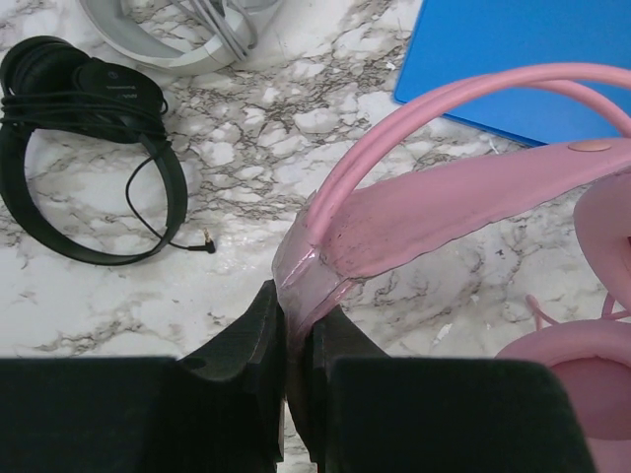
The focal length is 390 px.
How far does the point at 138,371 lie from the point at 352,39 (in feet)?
1.232

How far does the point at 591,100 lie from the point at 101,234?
1.212 feet

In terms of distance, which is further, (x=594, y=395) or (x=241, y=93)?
(x=241, y=93)

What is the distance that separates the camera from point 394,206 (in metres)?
0.125

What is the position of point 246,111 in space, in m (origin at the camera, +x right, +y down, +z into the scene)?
(-0.065, -0.118, 0.351)

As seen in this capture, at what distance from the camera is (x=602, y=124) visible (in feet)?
1.082

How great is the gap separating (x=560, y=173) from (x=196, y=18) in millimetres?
349

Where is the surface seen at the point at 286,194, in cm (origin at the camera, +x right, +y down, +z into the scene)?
(-2.9, -4.2, 34.9)

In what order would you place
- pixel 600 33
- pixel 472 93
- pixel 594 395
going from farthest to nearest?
pixel 600 33
pixel 594 395
pixel 472 93

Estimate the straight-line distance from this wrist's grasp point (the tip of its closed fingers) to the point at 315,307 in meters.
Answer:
0.045

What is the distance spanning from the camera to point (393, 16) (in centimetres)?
35.0

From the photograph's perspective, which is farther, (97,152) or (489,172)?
(97,152)

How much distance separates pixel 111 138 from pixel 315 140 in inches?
6.66

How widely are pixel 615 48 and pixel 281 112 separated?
0.966 feet

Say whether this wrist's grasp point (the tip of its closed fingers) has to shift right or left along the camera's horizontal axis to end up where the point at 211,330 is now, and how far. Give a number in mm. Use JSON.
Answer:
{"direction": "left", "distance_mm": 90}

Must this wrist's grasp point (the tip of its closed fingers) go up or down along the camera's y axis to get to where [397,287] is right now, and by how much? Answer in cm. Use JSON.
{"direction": "down", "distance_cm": 2.2}

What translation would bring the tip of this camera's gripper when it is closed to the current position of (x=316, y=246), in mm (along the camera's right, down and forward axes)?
(6, -17, -34)

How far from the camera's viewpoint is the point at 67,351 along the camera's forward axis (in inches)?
13.81

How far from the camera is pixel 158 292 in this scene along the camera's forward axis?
350mm

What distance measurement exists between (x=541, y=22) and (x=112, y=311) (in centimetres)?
46.4

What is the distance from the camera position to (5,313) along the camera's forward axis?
0.352 metres

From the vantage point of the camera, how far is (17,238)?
353 millimetres

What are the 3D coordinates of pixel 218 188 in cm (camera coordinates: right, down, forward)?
(-9.1, -4.8, 35.1)

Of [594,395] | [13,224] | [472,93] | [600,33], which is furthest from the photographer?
[13,224]

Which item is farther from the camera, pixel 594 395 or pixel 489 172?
pixel 594 395

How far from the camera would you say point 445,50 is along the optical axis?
1.127 feet

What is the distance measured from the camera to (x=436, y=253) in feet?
1.141
